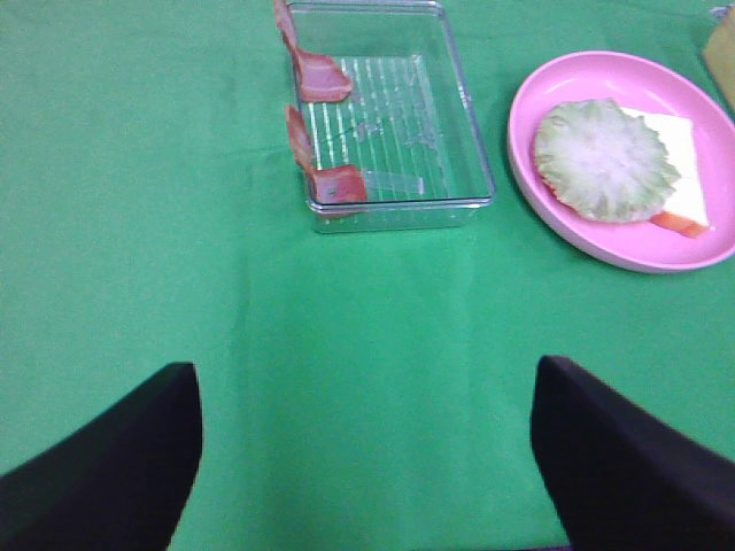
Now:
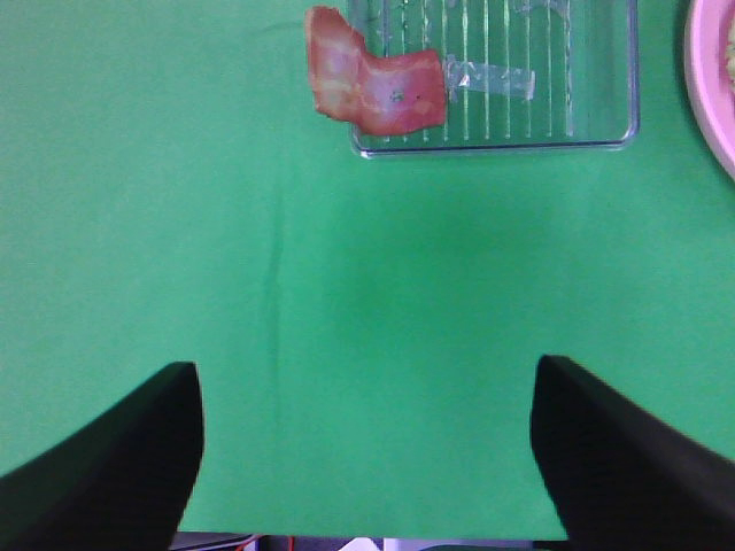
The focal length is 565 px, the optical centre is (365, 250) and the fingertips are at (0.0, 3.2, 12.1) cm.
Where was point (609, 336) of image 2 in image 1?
[506, 348]
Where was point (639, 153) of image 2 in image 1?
[500, 229]
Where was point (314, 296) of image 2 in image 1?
[276, 329]
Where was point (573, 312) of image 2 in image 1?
[476, 332]
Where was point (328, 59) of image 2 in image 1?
[298, 138]
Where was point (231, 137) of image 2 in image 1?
[207, 218]
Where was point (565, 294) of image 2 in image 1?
[468, 319]
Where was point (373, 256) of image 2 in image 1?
[322, 299]
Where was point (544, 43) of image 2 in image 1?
[425, 163]
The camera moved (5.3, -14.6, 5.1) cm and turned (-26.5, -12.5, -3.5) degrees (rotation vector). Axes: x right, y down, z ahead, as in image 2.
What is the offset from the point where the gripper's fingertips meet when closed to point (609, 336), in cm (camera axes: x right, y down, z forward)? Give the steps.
In image 1: (506, 348)
Lens distortion: small
Without the rotation = (506, 348) rotated by (26.5, 12.5, 3.5) degrees = (656, 91)
Shift in y = 91 - 336 = -245 px
Pixels from centre = 91 - 250 = -159 px
Depth = (focal length × move down - pixels from centre × move ahead) / shift = (565 × (-14.6) - (-159) × 5.1) / (-245) = (-8249 - (-810.9)) / (-245) = -7438.1 / (-245) = 30.4 cm
Right of the camera = (x - centre x) × depth / focal length = (609 - 365) × 30.4 / 565 = 13.1 cm
Down from the camera = (y - centre y) × depth / focal length = (336 - 250) × 30.4 / 565 = 4.6 cm
Offset = (right, down, depth) - fingertips = (13.1, 4.6, 30.4) - (0.0, 3.2, 12.1) = (13.1, 1.4, 18.3) cm
Between the fingers? no
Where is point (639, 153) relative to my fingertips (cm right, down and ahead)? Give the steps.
In image 1: (500, 229)
Lens distortion: small
Without the rotation = (500, 229) rotated by (26.5, 12.5, 3.5) degrees = (683, -60)
Shift in y = -60 - 153 = -213 px
Pixels from centre = -60 - 250 = -310 px
Depth = (focal length × move down - pixels from centre × move ahead) / shift = (565 × (-14.6) - (-310) × 5.1) / (-213) = (-8249 - (-1581)) / (-213) = -6668 / (-213) = 31.3 cm
Right of the camera ≈ 15.0 cm
Down from the camera ≈ -5.3 cm
Offset = (right, down, depth) - fingertips = (15.0, -5.3, 31.3) - (0.0, 3.2, 12.1) = (15.0, -8.5, 19.2) cm
Between the fingers? no
